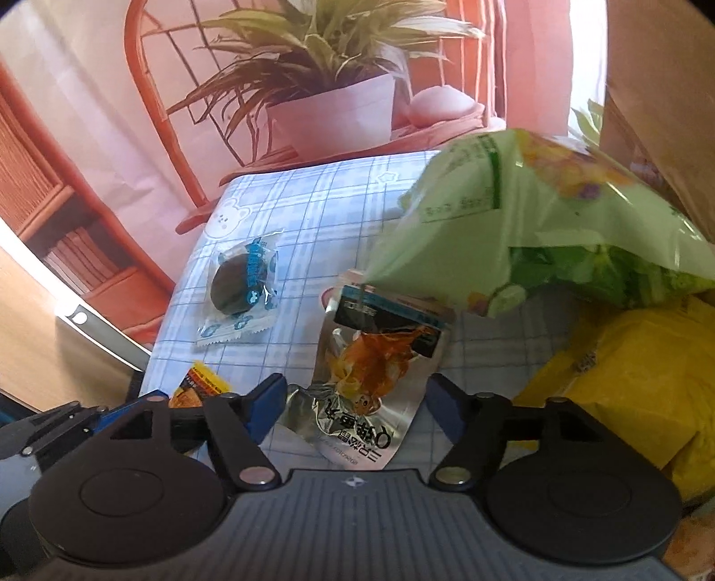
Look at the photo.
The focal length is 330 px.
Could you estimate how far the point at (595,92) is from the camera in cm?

31.0 centimeters

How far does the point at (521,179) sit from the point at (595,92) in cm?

42.1 centimeters

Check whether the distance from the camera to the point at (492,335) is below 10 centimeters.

no

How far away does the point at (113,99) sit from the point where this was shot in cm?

24.0 centimeters

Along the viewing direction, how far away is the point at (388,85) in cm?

30.3 centimeters

